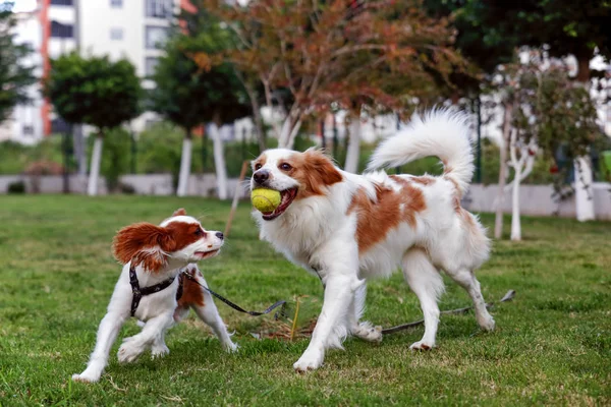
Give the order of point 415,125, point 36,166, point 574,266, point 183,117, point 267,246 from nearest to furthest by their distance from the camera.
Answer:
point 415,125 < point 574,266 < point 267,246 < point 183,117 < point 36,166

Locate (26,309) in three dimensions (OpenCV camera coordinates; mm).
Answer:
(-2389, 913, 6551)

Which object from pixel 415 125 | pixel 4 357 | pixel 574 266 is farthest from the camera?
pixel 574 266

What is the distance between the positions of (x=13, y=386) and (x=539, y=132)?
8.96 meters

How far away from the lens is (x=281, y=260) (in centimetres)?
935

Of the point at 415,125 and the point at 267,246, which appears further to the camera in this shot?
the point at 267,246

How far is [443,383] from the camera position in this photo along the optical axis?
3791 mm

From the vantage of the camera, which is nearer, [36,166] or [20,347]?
[20,347]

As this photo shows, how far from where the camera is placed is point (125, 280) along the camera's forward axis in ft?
14.2

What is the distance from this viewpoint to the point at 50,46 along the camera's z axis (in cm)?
5328

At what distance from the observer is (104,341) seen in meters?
4.16

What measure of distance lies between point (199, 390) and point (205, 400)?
199 mm

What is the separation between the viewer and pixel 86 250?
10727 millimetres

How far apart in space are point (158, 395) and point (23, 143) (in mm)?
32592

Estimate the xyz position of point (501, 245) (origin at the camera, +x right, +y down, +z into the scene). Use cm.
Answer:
(273, 59, 1065)

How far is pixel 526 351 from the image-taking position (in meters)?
4.45

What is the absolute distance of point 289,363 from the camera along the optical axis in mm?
4371

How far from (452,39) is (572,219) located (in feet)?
15.8

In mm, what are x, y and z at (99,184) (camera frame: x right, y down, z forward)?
(-8063, -737, 29859)

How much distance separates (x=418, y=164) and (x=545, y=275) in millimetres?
8533

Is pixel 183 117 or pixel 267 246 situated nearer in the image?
pixel 267 246

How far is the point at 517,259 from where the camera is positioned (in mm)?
9180

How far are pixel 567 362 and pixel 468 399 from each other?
930 mm
